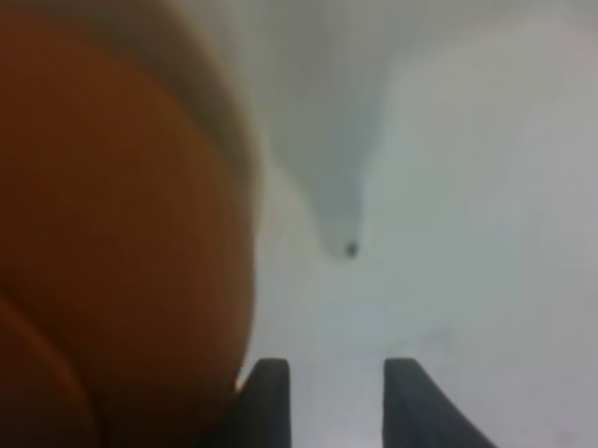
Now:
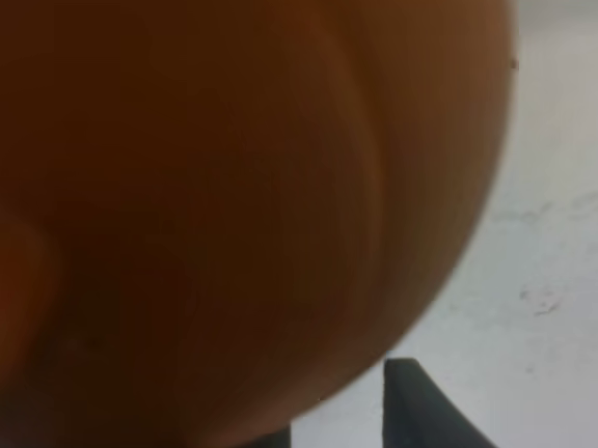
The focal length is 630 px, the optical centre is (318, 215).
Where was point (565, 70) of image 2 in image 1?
[391, 254]
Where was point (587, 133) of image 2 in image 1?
[417, 294]
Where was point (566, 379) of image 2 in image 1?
out of view
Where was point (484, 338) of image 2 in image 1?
out of view
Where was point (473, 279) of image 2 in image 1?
[353, 403]
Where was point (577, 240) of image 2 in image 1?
[429, 369]
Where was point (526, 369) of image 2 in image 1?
out of view
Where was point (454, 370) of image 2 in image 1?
out of view
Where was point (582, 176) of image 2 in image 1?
[421, 324]
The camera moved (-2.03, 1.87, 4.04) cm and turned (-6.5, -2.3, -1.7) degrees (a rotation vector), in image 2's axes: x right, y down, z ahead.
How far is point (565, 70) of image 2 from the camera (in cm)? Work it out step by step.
Same point in image 1: (391, 254)
Lens distortion: small
Corrected for the turn = (391, 254) rotated by (6.5, 2.3, 1.7) degrees = (417, 185)
Parallax in x = 417 - 565 = -148 px
Pixels from centre = 417 - 318 = 99 px
Depth = (focal length * move right - pixels from centre * move ahead) / parallax = (630 * (-2.03) - 99 * 4.04) / (-148) = (-1278.9 - 399.96) / (-148) = -1678.86 / (-148) = 11.3 cm
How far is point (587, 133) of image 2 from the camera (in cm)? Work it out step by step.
Same point in image 1: (417, 294)
Lens distortion: small
Corrected for the turn = (417, 294) rotated by (6.5, 2.3, 1.7) degrees = (441, 226)
Parallax in x = 441 - 587 = -146 px
Pixels from centre = 441 - 318 = 123 px
Depth = (focal length * move right - pixels from centre * move ahead) / parallax = (630 * (-2.03) - 123 * 4.04) / (-146) = (-1278.9 - 496.92) / (-146) = -1775.82 / (-146) = 12.2 cm
